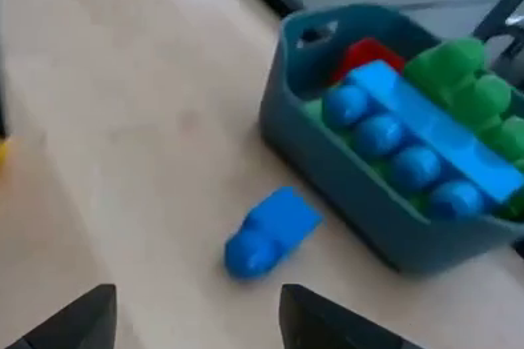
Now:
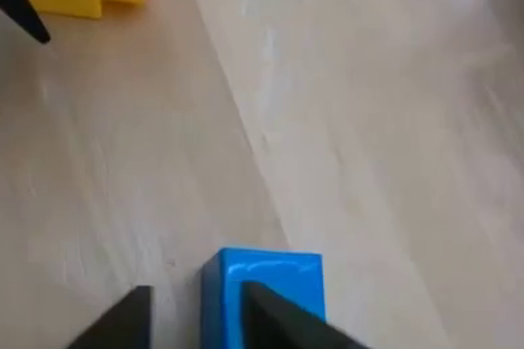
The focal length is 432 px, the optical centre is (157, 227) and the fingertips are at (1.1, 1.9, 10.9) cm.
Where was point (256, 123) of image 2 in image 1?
[92, 224]
